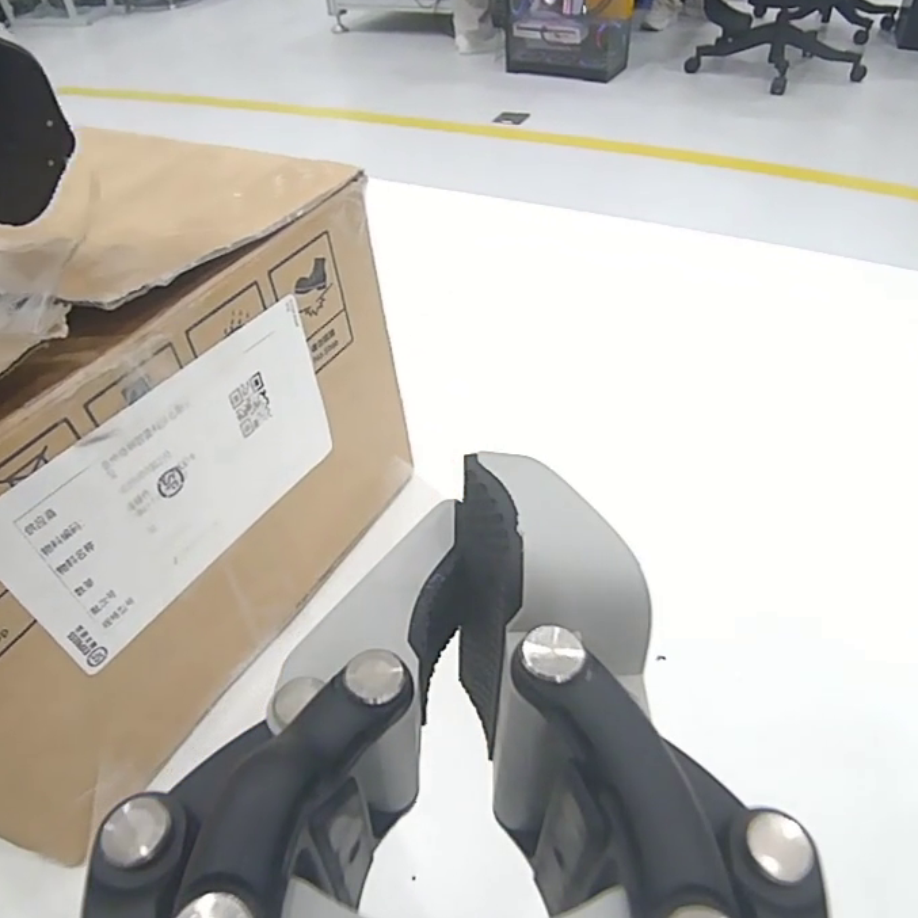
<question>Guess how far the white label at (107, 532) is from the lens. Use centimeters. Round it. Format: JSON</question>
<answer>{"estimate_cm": 20}</answer>
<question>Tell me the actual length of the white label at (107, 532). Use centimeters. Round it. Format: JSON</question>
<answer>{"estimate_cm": 13}</answer>
